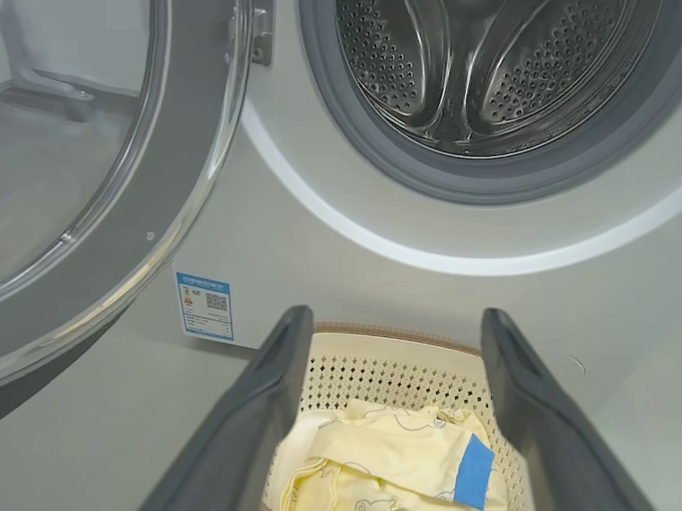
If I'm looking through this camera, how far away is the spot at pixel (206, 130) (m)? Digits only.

0.269

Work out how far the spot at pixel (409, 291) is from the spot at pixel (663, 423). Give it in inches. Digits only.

17.9

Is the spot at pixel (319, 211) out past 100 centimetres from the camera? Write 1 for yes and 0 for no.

0

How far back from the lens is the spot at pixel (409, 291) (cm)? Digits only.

48.6

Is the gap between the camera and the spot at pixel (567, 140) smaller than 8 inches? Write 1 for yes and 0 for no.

0

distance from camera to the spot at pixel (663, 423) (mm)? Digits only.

591

